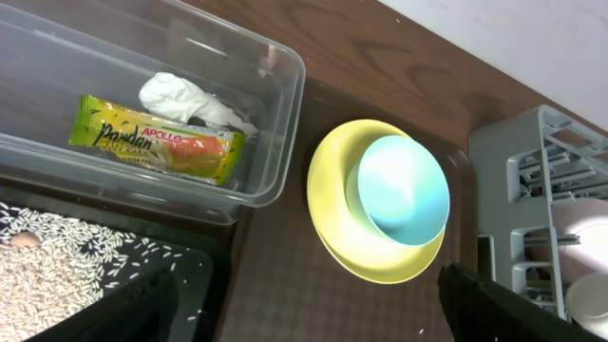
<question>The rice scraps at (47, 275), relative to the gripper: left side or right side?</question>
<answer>left</answer>
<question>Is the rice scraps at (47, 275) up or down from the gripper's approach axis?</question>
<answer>down</answer>
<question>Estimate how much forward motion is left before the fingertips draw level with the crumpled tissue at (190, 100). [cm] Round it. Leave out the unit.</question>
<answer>20</answer>
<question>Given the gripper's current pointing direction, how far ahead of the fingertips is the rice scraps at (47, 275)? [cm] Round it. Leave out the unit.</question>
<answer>10</answer>
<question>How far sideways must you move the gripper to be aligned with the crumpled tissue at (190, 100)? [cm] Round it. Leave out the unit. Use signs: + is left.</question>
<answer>+11</answer>
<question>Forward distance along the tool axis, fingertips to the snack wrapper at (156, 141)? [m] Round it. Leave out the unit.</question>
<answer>0.18</answer>
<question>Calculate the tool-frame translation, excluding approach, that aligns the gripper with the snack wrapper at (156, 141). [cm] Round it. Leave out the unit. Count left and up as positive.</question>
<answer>(+13, -2)</answer>
